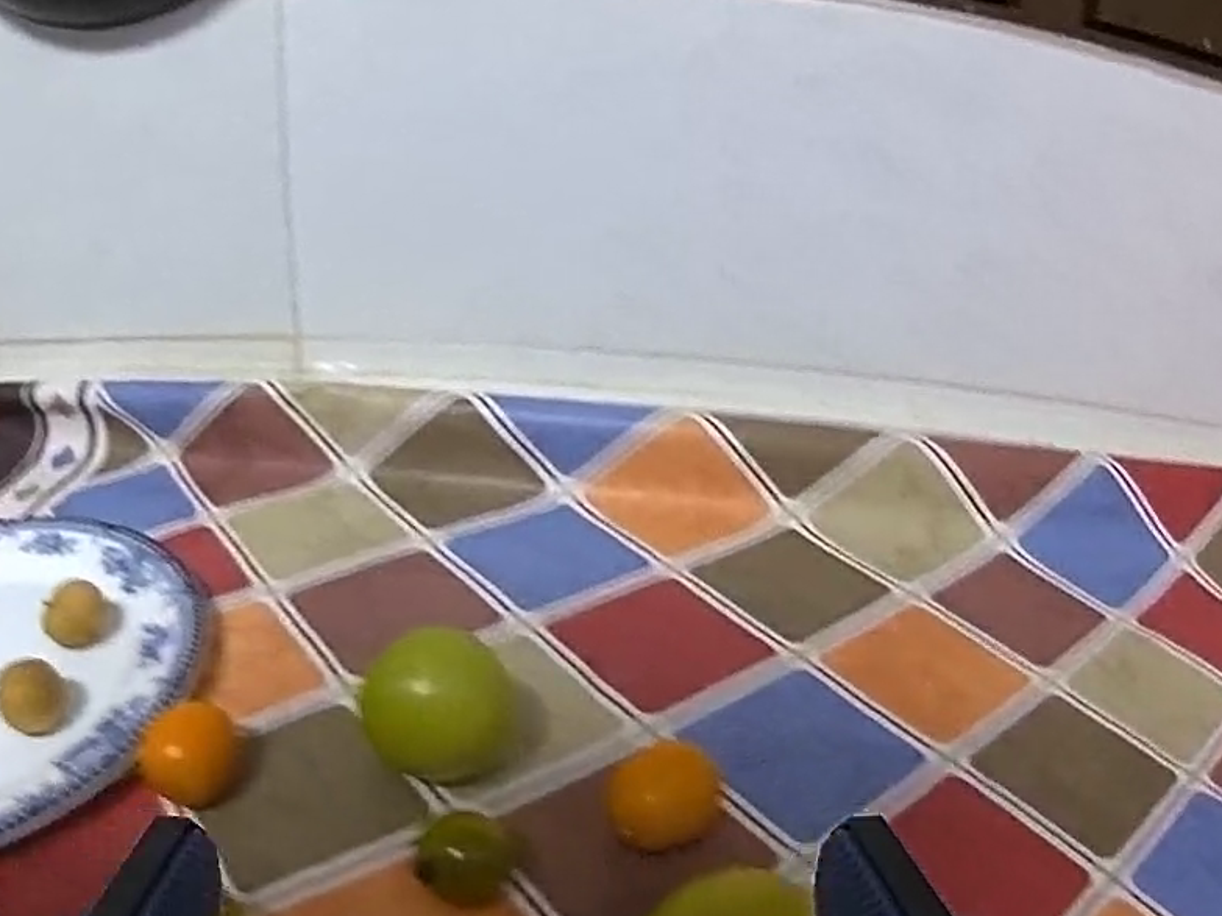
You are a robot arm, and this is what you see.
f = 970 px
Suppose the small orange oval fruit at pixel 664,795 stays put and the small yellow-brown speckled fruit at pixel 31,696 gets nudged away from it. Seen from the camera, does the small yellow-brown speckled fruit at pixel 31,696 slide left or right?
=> left
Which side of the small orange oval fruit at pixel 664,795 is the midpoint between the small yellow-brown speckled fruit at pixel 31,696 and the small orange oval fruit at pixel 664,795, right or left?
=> left
